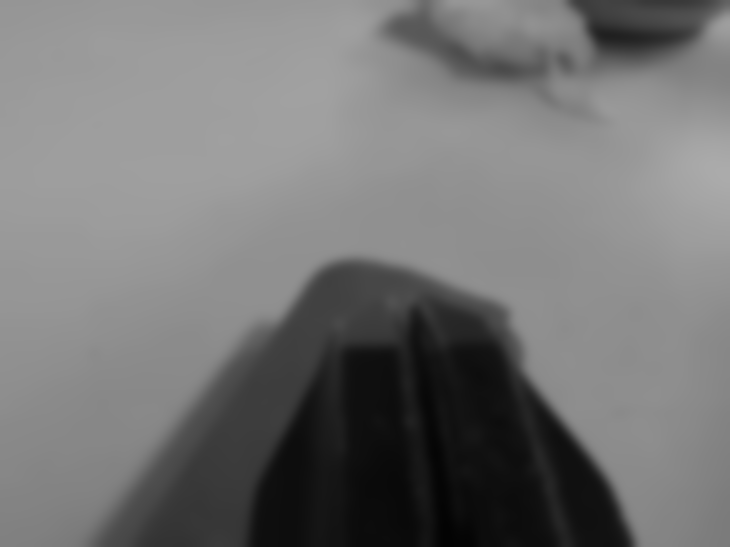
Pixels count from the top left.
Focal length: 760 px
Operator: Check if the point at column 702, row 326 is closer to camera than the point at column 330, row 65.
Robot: yes
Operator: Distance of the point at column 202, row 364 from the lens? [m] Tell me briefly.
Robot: Somewhere near 0.199 metres.
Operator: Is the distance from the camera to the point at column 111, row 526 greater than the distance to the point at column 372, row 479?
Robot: yes
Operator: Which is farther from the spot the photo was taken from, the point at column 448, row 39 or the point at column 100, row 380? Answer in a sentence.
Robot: The more distant is the point at column 448, row 39.
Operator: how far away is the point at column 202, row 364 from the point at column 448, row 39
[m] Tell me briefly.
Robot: Just about 0.231 metres.
